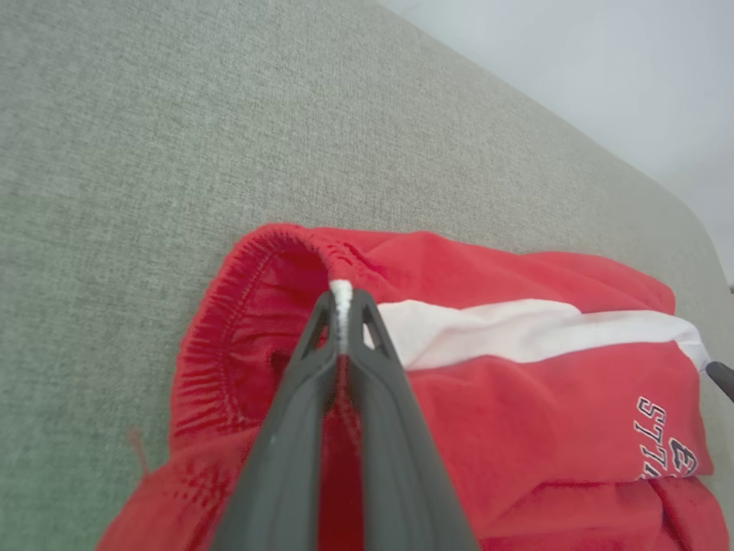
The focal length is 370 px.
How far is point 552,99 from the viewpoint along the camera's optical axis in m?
0.508

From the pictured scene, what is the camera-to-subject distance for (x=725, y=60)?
17.98 inches

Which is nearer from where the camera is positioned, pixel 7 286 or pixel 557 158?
pixel 7 286

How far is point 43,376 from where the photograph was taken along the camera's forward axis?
8.8cm

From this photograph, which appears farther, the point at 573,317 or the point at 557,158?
the point at 557,158

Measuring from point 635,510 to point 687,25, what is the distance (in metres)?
0.508

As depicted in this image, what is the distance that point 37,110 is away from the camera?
0.106 metres

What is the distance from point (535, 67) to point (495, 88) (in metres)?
0.232

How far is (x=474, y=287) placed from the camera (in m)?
0.172

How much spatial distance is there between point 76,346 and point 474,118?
248mm

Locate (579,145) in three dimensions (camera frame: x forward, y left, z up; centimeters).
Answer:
(34.1, -18.6, 11.4)

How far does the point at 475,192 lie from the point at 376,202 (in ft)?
0.247

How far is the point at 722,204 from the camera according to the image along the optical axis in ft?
2.313

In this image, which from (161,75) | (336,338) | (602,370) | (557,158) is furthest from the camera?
(557,158)

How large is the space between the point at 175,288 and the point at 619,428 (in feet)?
0.692

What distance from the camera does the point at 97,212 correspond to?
106 millimetres

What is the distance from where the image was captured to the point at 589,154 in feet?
1.129

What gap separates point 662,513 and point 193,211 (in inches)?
10.57

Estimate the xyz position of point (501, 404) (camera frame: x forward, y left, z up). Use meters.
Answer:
(0.138, -0.050, -0.048)

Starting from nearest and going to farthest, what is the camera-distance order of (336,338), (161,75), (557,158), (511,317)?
(336,338) < (161,75) < (511,317) < (557,158)

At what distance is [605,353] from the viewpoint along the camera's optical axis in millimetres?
202

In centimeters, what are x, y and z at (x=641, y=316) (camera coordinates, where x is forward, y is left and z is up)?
(22.7, -16.2, -2.4)

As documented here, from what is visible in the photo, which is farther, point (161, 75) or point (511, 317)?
point (511, 317)
